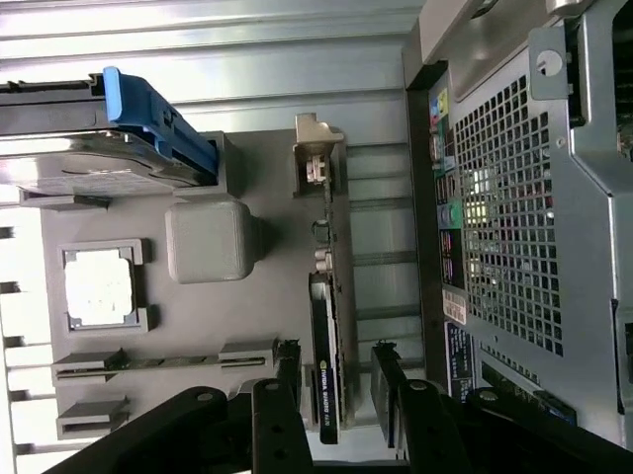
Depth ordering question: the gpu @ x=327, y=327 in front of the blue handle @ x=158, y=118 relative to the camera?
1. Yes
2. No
2
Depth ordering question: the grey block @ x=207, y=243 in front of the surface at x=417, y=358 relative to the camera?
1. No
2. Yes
2
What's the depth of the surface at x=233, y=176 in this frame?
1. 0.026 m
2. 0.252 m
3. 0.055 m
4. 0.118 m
2
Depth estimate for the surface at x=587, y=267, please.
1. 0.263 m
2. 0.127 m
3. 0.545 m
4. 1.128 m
2
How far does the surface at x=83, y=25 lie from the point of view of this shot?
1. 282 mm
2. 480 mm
1
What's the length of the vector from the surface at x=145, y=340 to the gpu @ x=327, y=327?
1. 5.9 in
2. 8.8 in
1
